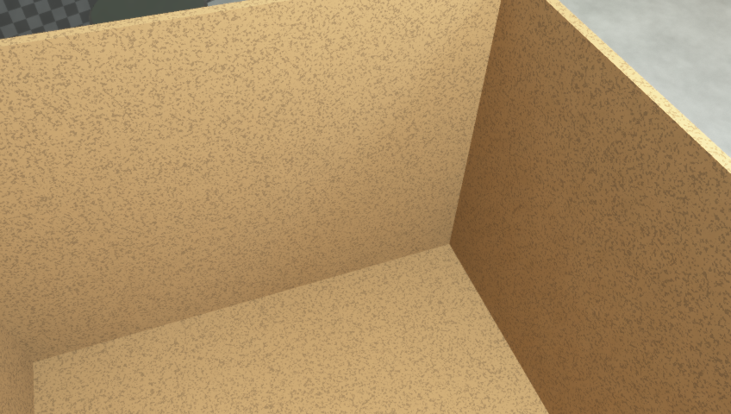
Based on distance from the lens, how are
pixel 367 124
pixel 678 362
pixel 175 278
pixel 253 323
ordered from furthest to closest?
1. pixel 253 323
2. pixel 175 278
3. pixel 367 124
4. pixel 678 362

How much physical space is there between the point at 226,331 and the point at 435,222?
0.160 meters

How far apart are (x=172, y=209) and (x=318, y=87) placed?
105 mm

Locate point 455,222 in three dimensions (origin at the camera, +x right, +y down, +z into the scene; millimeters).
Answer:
(64, 11, 440)

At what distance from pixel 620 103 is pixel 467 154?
0.149 metres

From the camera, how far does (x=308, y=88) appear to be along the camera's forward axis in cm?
31.1

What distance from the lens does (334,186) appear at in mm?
370

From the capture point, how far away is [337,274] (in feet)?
1.438

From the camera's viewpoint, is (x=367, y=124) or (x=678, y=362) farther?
(x=367, y=124)

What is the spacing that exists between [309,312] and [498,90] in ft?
0.628

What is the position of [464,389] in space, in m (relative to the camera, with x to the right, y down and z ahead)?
(0.061, 0.113, 0.385)

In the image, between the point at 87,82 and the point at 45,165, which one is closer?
the point at 87,82

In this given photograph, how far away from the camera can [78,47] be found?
254mm

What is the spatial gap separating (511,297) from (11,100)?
0.947 feet

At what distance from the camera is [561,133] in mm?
293

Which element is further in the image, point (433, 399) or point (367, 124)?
point (433, 399)

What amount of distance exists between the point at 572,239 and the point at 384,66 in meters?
0.128

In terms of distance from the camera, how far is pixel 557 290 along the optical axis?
0.331 metres

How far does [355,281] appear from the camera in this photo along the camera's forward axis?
17.18 inches

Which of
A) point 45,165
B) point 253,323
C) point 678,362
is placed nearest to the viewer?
point 678,362

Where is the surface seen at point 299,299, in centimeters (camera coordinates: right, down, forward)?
(-4.5, 6.4, 42.5)

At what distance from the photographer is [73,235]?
12.78 inches

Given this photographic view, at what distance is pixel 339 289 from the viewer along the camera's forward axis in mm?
432
